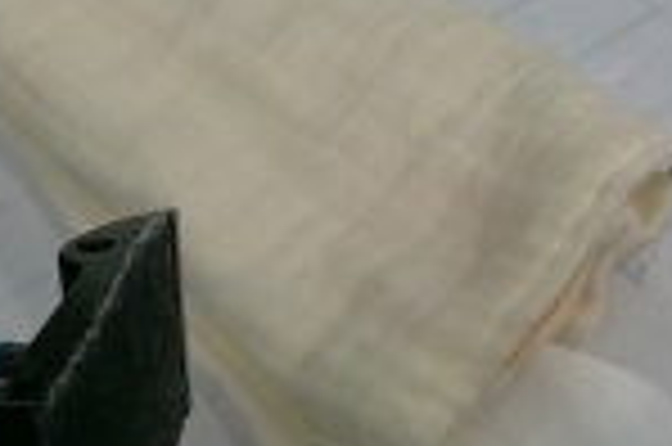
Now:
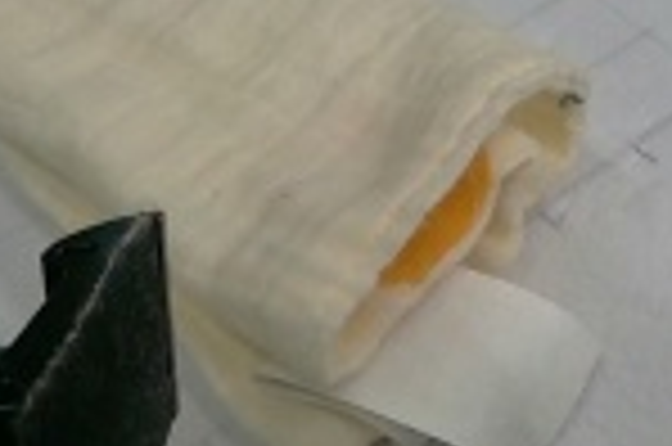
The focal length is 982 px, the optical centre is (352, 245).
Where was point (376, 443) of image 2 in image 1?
out of view
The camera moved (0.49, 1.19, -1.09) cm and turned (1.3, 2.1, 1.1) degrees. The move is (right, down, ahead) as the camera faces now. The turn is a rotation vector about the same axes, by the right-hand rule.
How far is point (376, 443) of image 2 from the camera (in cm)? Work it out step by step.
In image 1: out of view, so can't triangulate
Depth by eye ≈ 15.3 cm
